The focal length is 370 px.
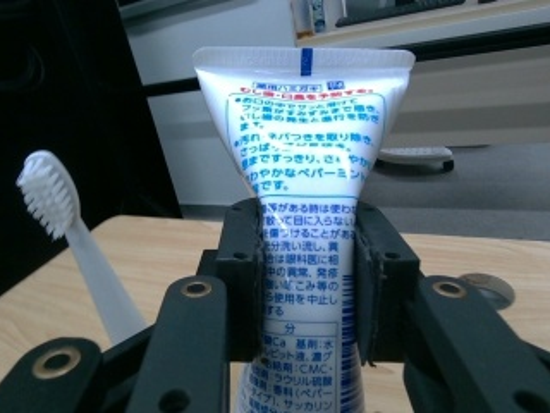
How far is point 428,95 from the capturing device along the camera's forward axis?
1.21 m

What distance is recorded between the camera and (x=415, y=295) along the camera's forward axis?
2.88 inches

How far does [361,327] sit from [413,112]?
51.41 inches

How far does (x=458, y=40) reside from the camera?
0.85 meters

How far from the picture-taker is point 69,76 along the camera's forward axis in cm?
128.2

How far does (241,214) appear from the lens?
0.306 feet

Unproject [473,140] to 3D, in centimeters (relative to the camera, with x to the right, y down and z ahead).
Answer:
(65.0, -21.7, 123.3)

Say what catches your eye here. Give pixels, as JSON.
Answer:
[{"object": "small dark round cap", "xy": [487, 288]}]

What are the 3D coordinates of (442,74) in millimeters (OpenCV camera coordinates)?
(519, -408, 1164)

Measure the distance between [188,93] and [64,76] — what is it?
1.436 feet

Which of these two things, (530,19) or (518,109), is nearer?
(530,19)

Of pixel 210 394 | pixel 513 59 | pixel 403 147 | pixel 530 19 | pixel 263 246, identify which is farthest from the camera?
pixel 403 147

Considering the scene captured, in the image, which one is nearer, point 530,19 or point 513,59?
point 530,19

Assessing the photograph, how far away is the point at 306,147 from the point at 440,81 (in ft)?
4.11

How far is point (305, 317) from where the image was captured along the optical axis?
0.09 meters

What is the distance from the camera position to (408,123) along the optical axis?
4.223 feet

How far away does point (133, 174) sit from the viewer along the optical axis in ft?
4.85

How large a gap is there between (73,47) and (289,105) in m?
1.38
